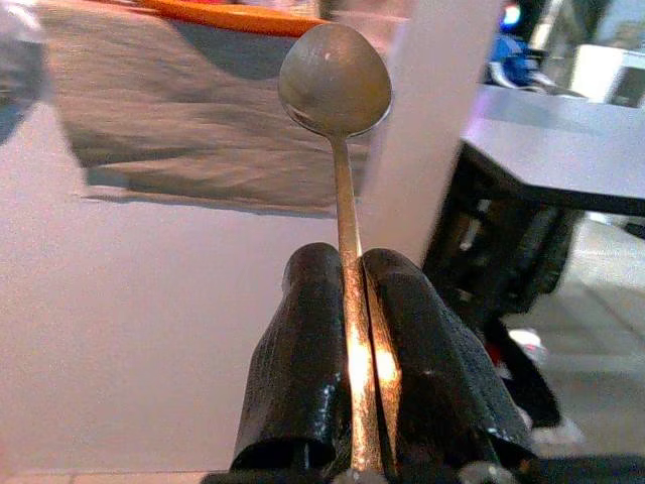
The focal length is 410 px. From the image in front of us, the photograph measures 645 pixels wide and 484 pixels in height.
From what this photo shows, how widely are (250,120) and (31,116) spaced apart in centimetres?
23.1

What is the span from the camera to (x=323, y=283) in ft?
0.259

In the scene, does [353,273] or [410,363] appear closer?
[410,363]

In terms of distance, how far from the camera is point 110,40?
0.391 meters

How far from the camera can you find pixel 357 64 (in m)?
0.135

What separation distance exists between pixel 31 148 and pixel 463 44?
19.23 inches

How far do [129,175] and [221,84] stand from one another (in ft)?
0.504

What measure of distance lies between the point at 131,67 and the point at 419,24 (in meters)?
0.298

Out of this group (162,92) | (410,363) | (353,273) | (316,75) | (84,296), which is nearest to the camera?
(410,363)

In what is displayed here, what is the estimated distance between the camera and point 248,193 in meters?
0.501

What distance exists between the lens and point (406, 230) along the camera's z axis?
56.3 centimetres

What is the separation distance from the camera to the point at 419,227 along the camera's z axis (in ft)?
1.848

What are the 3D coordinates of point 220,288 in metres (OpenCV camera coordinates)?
(-0.145, 0.075, 0.581)

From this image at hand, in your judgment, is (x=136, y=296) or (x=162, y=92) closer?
(x=162, y=92)

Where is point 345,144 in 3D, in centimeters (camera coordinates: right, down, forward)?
(0.7, -3.0, 13.3)

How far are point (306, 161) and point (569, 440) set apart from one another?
3.380 ft

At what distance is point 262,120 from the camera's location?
0.451 metres

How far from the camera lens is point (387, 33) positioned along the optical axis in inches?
17.15

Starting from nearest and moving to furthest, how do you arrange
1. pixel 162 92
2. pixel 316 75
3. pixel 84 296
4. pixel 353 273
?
pixel 353 273
pixel 316 75
pixel 162 92
pixel 84 296

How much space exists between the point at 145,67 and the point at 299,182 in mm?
204

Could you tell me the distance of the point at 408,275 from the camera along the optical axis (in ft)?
0.264

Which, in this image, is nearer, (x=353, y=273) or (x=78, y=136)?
(x=353, y=273)

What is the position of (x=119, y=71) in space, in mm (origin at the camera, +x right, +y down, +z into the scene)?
(-201, -164, 404)
